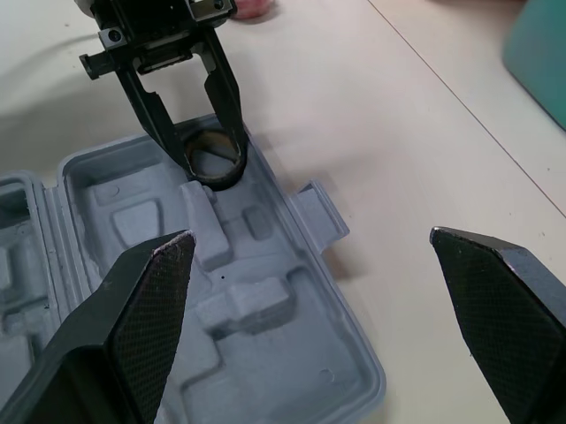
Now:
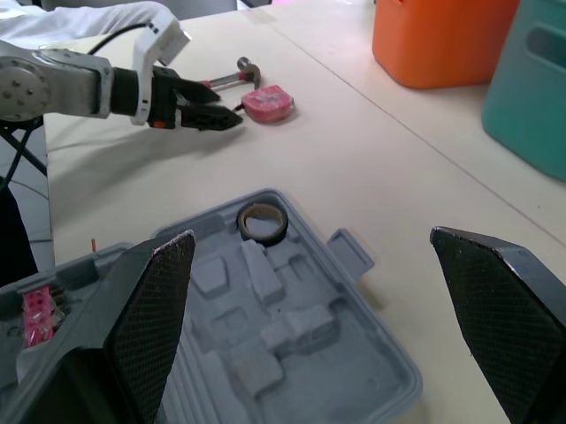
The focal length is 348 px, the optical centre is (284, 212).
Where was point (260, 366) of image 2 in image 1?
[191, 348]
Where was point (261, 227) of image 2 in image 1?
[210, 164]
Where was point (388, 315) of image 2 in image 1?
[356, 294]
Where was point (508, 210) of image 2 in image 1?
[513, 171]
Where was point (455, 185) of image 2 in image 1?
[458, 132]
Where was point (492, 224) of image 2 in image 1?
[493, 187]
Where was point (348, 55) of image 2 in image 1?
out of view
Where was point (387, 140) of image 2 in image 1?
[385, 61]
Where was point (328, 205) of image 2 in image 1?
[301, 141]
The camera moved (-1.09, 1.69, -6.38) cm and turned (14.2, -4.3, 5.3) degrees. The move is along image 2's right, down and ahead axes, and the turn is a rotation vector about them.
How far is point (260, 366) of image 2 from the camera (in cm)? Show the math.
Same point in image 1: (191, 348)
Lens distortion: small
Without the rotation = (191, 348) rotated by (-14.2, 4.3, -5.3) degrees = (226, 465)
Shift in y = 465 - 366 = 99 px
Pixels from centre = 465 - 212 = 253 px
Depth = (focal length × move down - pixels from centre × move ahead) / shift = (348 × 1.69 - 253 × (-6.38)) / 99 = (588.12 - (-1614.14)) / 99 = 2202.26 / 99 = 22.2 cm
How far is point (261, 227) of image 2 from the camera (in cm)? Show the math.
Same point in image 1: (210, 164)
Lens distortion: small
Without the rotation = (210, 164) rotated by (-14.2, 4.3, -5.3) degrees = (237, 256)
Shift in y = 256 - 227 = 29 px
Pixels from centre = 256 - 212 = 44 px
Depth = (focal length × move down - pixels from centre × move ahead) / shift = (348 × 1.69 - 44 × (-6.38)) / 29 = (588.12 - (-280.72)) / 29 = 868.84 / 29 = 30.0 cm
